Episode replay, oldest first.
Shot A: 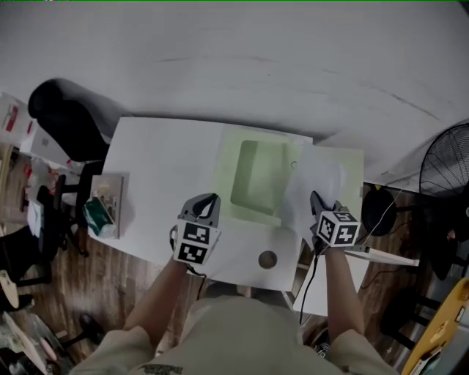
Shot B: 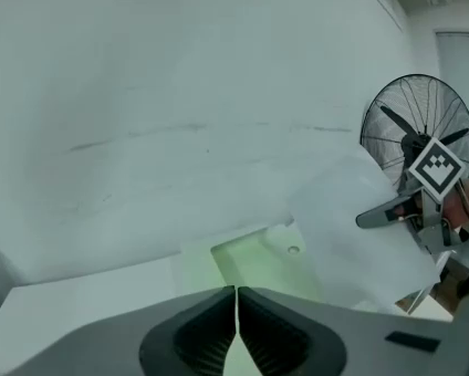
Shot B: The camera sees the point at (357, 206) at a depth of 10.7 inches.
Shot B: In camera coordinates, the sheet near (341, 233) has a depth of 10.9 inches.
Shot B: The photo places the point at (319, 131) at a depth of 23.5 inches.
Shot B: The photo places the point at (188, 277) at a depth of 12.1 inches.
